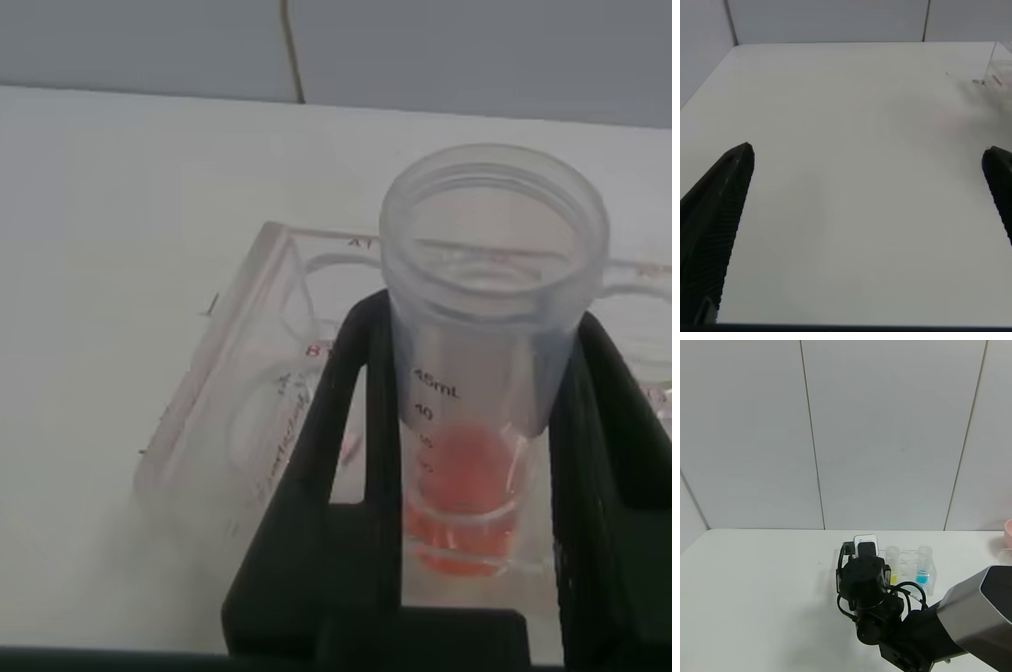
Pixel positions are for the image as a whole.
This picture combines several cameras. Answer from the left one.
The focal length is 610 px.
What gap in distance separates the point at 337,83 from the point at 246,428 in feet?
0.801

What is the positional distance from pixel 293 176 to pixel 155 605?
0.647 ft

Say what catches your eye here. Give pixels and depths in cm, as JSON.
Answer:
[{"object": "tube rack", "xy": [246, 421], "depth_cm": 13.7}]

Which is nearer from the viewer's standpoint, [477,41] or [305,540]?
[305,540]

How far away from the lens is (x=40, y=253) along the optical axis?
28.8cm

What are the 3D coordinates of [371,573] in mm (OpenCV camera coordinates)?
(4, 27, 67)

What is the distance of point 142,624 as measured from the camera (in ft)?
0.583

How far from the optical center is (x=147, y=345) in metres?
0.244

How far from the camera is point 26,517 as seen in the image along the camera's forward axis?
20.5cm

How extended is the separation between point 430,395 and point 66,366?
0.603ft

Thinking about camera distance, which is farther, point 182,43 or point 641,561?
point 182,43

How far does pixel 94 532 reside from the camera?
0.198m

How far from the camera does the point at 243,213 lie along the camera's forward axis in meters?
0.286

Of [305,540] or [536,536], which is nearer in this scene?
[305,540]

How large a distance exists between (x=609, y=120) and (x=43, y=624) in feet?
1.022

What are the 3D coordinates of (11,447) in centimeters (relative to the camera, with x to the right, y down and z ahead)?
(-11.0, 3.8, 22.4)

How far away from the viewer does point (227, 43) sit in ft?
1.077

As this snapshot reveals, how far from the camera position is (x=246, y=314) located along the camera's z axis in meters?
0.148
